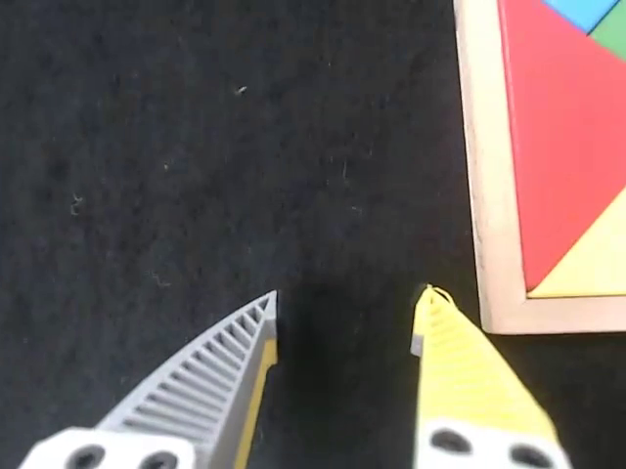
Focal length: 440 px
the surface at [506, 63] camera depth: 0.13 m
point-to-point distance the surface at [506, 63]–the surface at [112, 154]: 0.13 m
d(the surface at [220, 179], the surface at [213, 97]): 0.03 m
